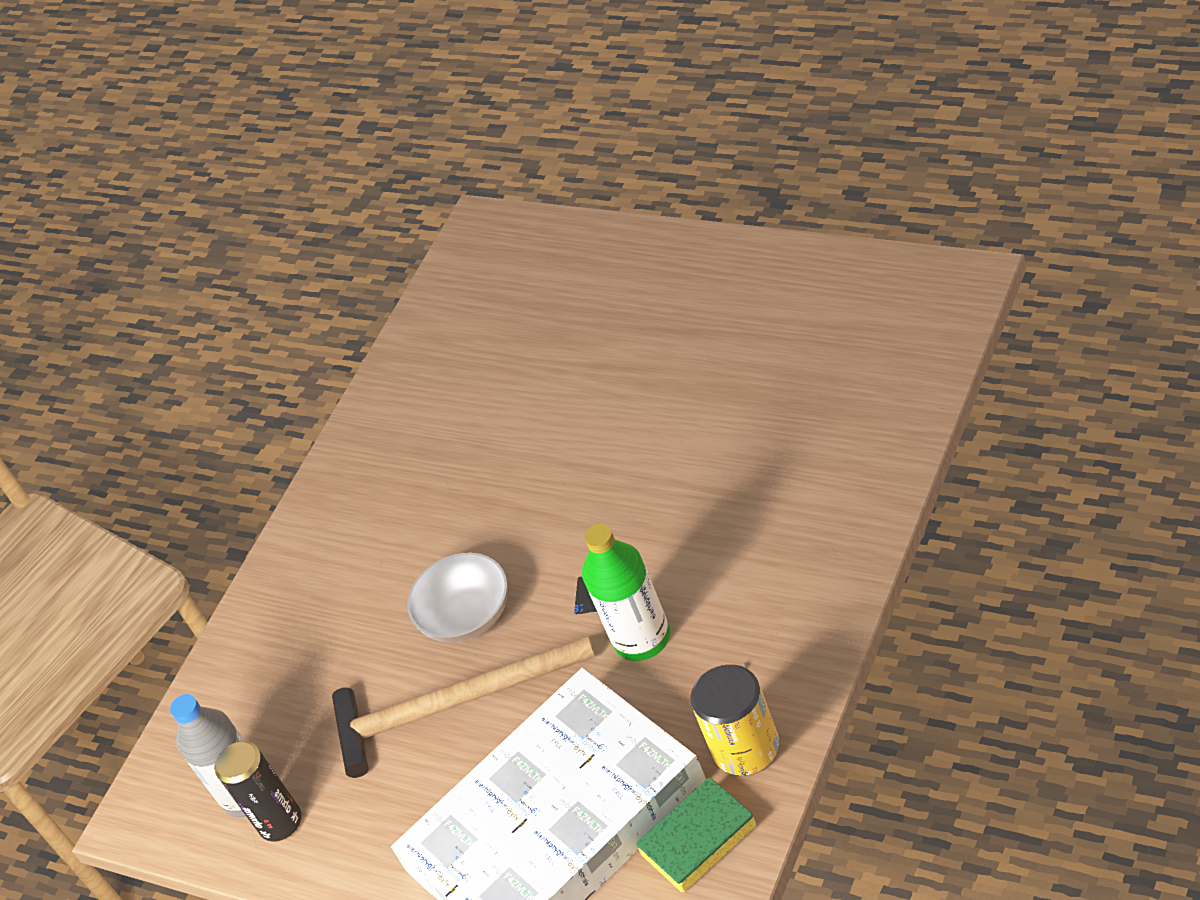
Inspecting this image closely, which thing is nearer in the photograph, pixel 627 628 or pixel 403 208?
pixel 627 628

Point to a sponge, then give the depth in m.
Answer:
(696, 834), 2.256 m

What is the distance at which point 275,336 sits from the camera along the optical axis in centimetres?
435.7

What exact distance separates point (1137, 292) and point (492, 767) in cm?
193.9

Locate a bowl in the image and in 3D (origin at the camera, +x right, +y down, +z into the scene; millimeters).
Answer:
[458, 597], at (-168, 175, 2574)

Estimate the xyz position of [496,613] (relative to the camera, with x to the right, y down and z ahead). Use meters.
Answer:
(-0.119, 0.188, 2.497)

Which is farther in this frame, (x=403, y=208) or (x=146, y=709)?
(x=403, y=208)

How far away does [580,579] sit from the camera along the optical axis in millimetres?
2547

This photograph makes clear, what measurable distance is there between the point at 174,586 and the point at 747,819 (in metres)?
1.37

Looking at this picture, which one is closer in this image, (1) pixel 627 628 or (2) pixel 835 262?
(1) pixel 627 628

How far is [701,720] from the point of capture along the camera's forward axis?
2253mm

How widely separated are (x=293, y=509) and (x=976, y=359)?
87.1 cm

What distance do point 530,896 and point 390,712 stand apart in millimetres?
332

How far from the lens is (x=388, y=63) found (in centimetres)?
484.5

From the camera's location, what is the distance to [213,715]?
7.768ft

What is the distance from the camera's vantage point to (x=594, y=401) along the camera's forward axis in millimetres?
2727

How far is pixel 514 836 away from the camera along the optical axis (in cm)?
227.7

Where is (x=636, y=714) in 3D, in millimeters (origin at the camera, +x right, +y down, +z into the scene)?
(39, 285, 2336)

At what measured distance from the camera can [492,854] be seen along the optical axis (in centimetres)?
226.9
